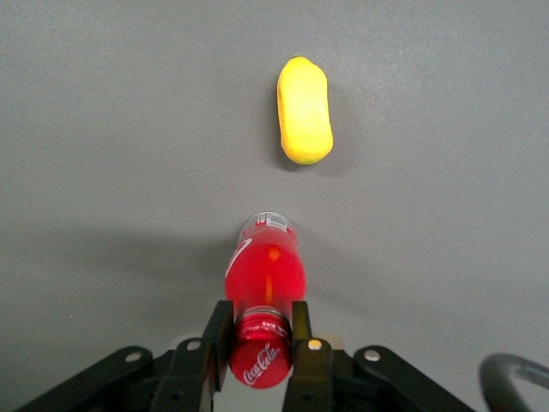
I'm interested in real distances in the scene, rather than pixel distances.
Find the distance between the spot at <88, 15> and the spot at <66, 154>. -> 4.8 inches
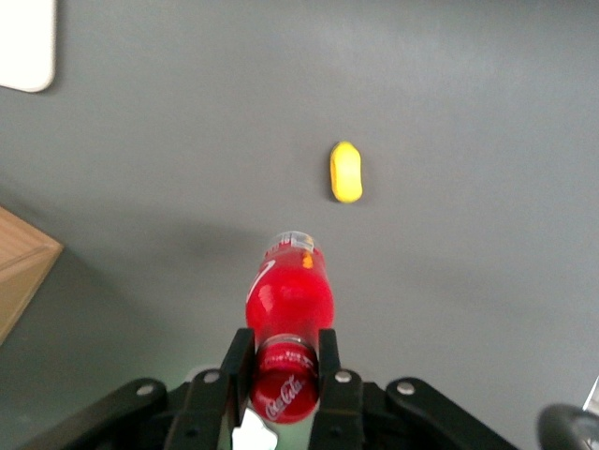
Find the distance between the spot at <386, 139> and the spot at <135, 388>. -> 19.8 inches
